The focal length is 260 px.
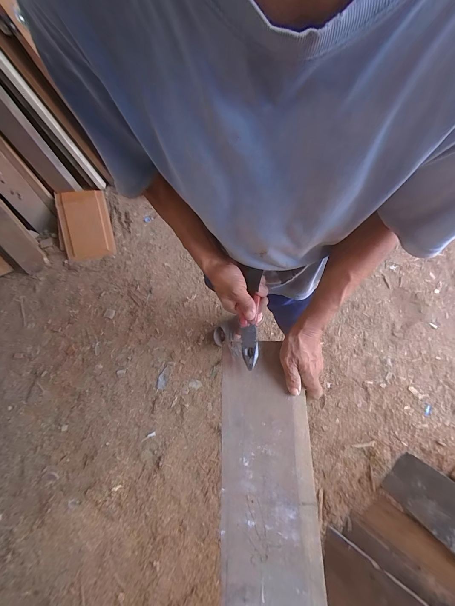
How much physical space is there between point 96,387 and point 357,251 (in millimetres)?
1262

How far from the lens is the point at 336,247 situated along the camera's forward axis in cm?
43.6

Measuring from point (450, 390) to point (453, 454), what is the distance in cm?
26.8

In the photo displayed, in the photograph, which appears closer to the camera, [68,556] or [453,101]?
[453,101]

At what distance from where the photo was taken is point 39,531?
1007 millimetres

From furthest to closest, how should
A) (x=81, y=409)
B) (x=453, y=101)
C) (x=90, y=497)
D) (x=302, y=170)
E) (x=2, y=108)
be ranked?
(x=2, y=108) → (x=81, y=409) → (x=90, y=497) → (x=302, y=170) → (x=453, y=101)

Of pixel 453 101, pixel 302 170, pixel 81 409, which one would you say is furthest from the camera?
pixel 81 409

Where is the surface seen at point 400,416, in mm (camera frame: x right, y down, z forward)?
(754, 496, 1134)

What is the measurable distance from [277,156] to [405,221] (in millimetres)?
205

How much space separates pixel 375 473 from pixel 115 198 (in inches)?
78.97

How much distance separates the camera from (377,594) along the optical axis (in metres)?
0.789

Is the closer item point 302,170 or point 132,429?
point 302,170

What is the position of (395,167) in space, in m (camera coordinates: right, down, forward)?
(0.151, -0.122, 0.234)

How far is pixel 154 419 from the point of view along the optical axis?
1173 mm

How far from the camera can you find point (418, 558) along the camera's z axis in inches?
32.40

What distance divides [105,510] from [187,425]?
1.421ft

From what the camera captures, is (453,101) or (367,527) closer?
(453,101)

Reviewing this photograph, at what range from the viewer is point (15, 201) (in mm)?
1499

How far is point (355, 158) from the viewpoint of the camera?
22.7 centimetres

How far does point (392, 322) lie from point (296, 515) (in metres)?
1.192

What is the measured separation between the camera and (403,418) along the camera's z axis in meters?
1.132

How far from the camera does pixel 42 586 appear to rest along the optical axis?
0.945 meters

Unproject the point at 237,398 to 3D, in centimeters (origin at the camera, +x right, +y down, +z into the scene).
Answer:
(1.8, 16.8, 45.5)
